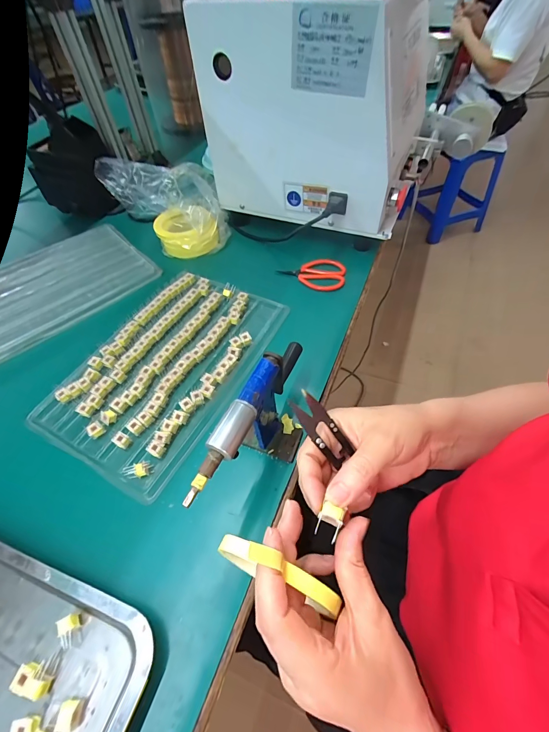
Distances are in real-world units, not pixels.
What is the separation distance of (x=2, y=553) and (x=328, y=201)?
59.3cm

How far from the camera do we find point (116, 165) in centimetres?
61.4

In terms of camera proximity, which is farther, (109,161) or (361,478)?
(109,161)

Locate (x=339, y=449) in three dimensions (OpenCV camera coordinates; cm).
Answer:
(5.2, 6.7, 26.2)

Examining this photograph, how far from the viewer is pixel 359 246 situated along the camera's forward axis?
56.8cm

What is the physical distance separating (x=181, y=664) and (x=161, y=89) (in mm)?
1203

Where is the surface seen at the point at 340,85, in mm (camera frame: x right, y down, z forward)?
(81, -346, 402)

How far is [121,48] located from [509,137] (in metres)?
1.478

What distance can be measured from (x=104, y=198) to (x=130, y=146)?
0.539 ft

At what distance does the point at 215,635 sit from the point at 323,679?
16.1cm

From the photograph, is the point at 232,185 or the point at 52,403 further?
the point at 232,185

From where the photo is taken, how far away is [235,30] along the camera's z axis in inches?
15.99

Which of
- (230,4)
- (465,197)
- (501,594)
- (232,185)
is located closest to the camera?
(501,594)

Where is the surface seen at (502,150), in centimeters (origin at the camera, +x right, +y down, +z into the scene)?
(98.3, -92.8, 140.3)

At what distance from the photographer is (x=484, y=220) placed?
5.441 ft

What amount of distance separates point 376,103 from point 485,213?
5.321 feet

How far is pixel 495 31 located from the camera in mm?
1125

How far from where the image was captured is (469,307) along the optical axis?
1662 mm

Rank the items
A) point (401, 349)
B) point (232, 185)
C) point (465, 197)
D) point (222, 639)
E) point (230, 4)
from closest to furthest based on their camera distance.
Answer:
point (222, 639) < point (230, 4) < point (232, 185) < point (401, 349) < point (465, 197)

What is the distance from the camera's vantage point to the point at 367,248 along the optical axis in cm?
56.9

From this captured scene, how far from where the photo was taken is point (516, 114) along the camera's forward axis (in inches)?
49.41

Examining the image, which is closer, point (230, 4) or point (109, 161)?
point (230, 4)

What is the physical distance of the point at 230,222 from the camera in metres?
0.640
